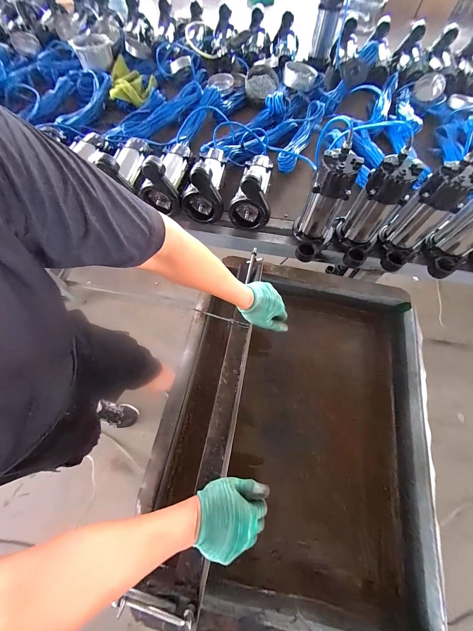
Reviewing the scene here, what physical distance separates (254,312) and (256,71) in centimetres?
113.5

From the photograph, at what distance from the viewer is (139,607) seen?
1.220ft

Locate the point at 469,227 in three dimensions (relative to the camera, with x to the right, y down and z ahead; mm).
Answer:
(613, -230, 605)

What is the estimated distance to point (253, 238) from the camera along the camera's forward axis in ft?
2.363

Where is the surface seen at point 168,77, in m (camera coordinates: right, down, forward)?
(-0.317, -1.104, 1.067)

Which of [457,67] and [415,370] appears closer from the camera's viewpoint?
[415,370]

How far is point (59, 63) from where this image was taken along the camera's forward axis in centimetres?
106.0

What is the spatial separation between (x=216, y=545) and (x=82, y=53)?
1.762m

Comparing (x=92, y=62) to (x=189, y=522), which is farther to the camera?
(x=92, y=62)

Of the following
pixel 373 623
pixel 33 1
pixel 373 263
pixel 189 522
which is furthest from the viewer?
pixel 33 1

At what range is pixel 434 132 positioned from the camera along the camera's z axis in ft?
3.044

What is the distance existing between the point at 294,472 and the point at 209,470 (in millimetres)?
327

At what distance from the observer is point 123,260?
0.999 ft

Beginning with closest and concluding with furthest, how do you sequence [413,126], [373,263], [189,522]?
[189,522] < [373,263] < [413,126]

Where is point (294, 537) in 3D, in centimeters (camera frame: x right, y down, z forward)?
(14.2, 54.0, 56.2)

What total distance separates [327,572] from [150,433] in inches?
38.23

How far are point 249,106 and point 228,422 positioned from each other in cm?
123.7

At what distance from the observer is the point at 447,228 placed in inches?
25.60

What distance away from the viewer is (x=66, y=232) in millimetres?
229

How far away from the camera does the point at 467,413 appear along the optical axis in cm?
131.4

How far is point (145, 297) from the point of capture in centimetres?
155.3

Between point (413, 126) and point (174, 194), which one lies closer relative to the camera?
point (174, 194)

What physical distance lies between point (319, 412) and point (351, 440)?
0.112 meters
